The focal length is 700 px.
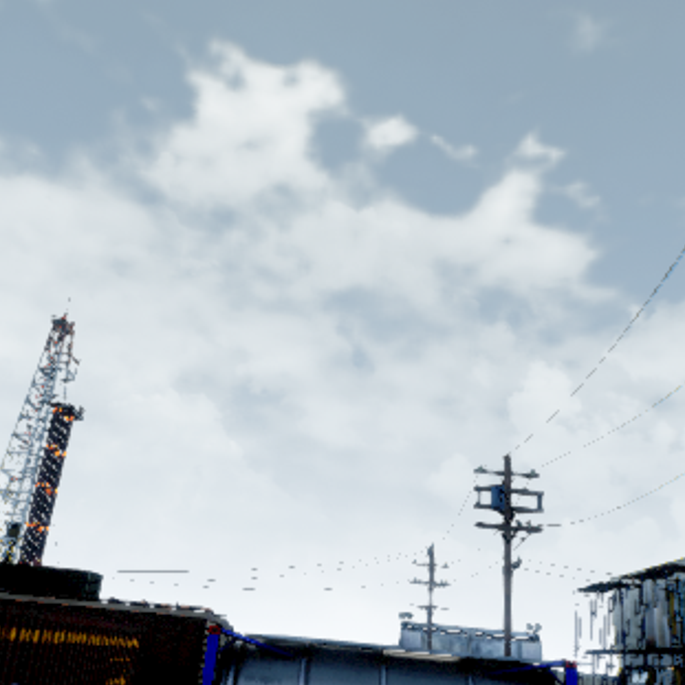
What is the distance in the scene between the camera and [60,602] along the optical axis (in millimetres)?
22544

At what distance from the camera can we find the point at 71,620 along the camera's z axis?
12221 millimetres

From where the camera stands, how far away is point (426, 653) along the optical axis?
13.7 metres

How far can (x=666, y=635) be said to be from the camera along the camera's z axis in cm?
3675

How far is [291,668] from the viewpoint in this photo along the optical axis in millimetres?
12809

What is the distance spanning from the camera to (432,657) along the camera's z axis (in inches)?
529

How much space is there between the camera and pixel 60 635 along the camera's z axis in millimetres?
11804
